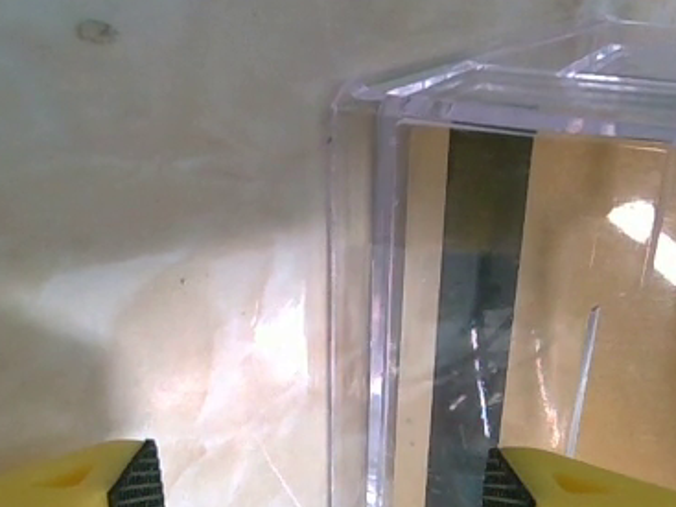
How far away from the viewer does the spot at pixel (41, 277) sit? About 8.4 cm from the camera.
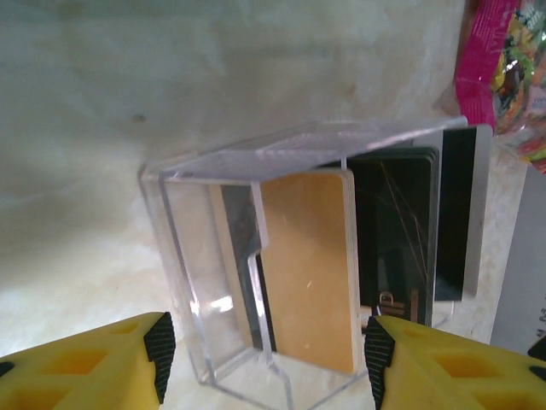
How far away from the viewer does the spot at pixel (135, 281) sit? About 12.8 cm from the camera.
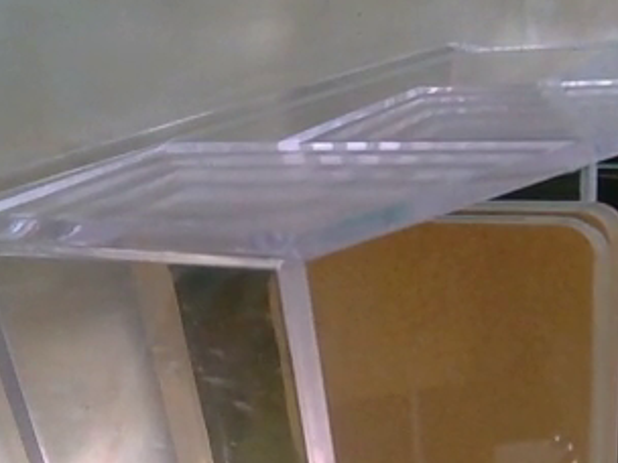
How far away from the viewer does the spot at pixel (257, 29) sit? About 11.5 cm from the camera.
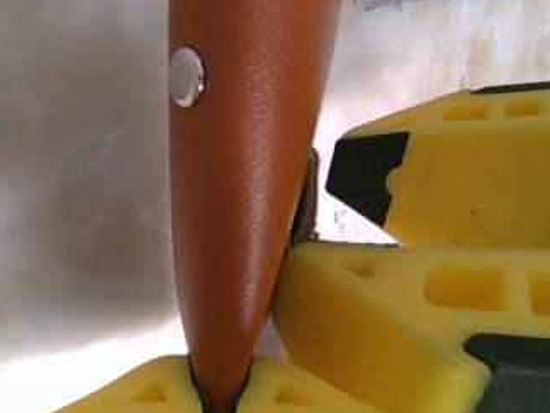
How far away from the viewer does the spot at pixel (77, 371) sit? About 15.6 cm from the camera.
